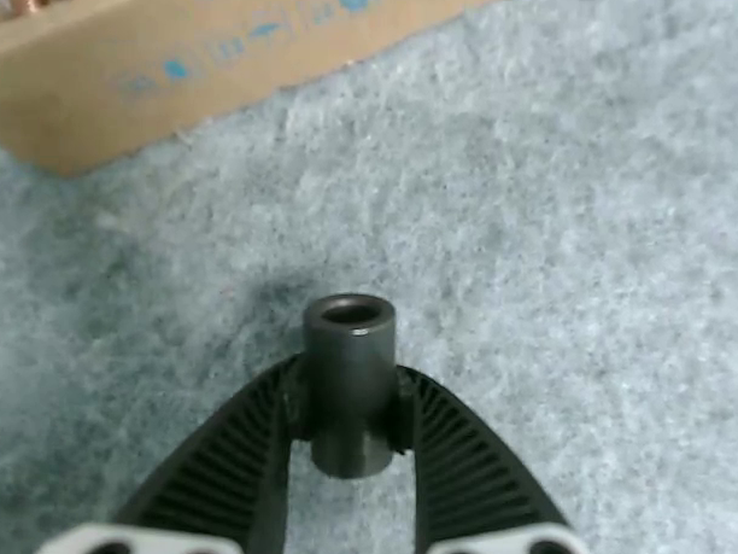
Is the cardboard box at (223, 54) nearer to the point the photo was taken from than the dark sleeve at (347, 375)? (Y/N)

N.

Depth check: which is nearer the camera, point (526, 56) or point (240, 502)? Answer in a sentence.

Weighing point (526, 56) against point (240, 502) for camera distance, the nearer is point (240, 502).

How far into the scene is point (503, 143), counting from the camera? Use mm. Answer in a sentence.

From where the picture was taken, point (503, 143) is about 150 millimetres away.

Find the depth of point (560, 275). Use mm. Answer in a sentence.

Point (560, 275) sits 143 millimetres from the camera.

